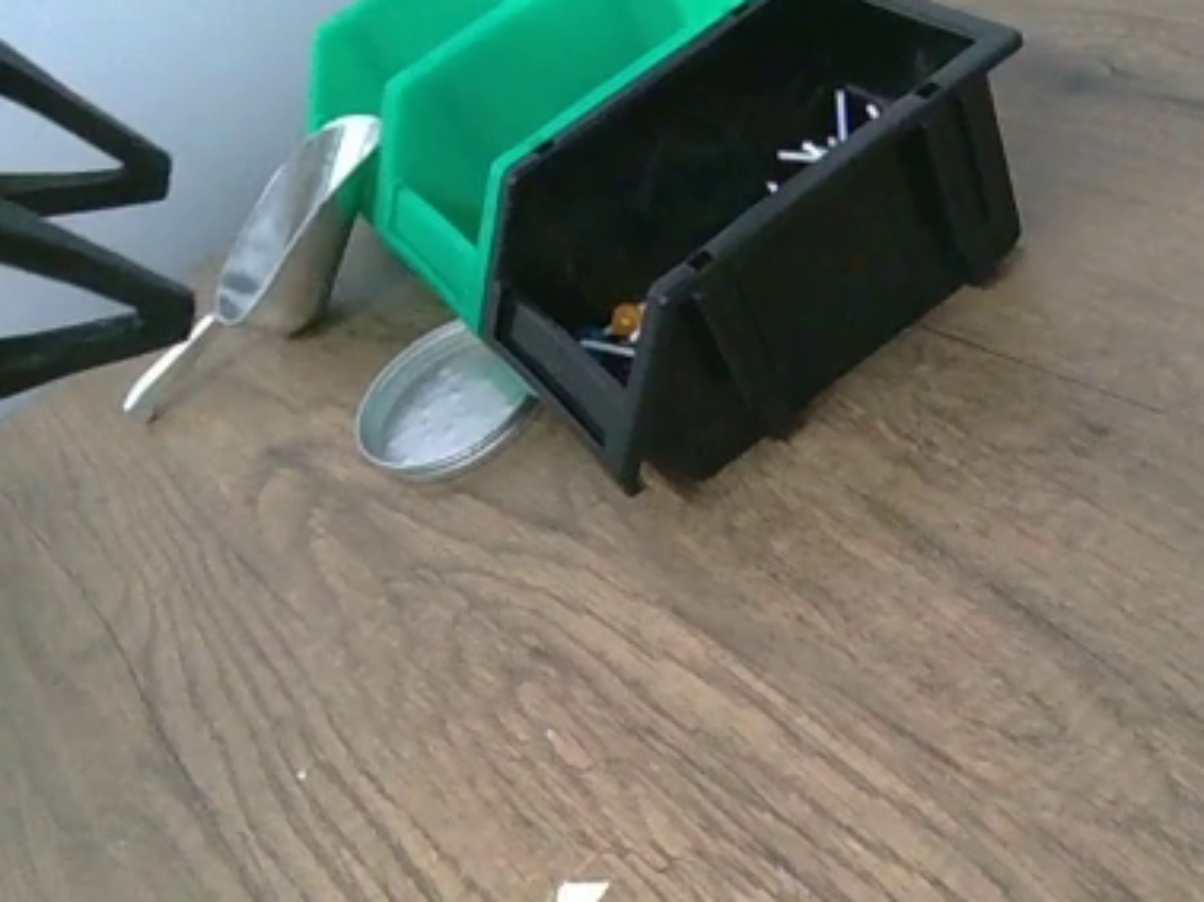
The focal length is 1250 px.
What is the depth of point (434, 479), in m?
0.485
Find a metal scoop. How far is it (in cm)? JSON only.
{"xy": [285, 256], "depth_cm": 55.7}
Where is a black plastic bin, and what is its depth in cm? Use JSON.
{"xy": [766, 288], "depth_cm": 38.7}
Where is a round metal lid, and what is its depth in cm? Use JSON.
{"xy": [447, 403], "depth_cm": 51.0}
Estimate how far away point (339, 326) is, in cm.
58.6
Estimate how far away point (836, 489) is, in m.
0.404
